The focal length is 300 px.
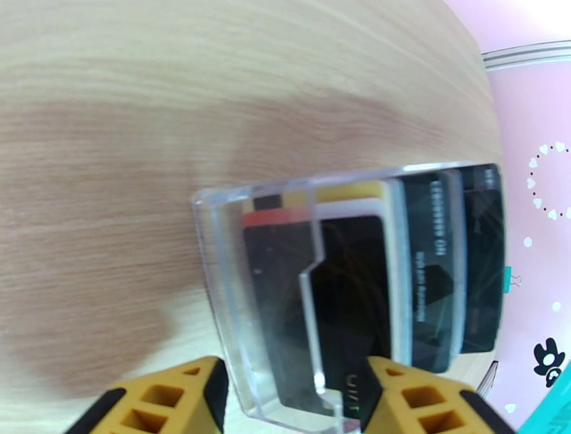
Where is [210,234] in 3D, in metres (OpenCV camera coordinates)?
(-0.029, 0.005, 0.113)

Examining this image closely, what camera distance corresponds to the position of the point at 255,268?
4.17 inches

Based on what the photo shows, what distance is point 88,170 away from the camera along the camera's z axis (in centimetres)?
8.4

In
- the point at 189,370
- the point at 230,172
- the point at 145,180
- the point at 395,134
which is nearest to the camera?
the point at 189,370

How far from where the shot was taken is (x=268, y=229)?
3.97 inches

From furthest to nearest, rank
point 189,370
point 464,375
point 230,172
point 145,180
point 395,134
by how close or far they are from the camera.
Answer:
1. point 464,375
2. point 395,134
3. point 230,172
4. point 145,180
5. point 189,370

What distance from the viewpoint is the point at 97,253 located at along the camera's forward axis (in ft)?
0.283

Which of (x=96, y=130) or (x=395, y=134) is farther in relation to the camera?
(x=395, y=134)

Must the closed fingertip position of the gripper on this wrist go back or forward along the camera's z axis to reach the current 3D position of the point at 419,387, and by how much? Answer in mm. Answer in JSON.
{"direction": "back", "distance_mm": 22}

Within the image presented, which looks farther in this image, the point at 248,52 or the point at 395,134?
the point at 395,134

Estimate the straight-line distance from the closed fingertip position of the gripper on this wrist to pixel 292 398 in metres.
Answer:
0.026

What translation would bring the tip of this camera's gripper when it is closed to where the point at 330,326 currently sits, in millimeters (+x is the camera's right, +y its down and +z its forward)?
(12, -14, 3)

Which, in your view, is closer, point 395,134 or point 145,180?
point 145,180

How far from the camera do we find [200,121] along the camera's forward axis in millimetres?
110

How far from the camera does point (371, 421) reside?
0.232 ft

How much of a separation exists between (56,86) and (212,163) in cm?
7.2

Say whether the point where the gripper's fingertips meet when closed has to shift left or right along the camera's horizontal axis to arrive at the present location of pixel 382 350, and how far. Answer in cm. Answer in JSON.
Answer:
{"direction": "right", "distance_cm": 2.8}

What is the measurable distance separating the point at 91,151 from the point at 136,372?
0.083 meters

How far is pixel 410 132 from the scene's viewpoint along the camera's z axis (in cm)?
20.7

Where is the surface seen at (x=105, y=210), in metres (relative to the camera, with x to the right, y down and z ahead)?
(-0.062, -0.004, 0.089)

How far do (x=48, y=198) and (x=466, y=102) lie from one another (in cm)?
42.0

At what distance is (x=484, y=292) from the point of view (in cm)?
11.4

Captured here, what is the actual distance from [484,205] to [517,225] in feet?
1.943

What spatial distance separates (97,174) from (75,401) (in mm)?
87

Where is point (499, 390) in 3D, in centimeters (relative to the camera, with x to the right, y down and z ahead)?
(57.0, 44.8, 53.4)

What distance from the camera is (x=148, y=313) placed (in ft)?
0.319

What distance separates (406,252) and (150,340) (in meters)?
0.096
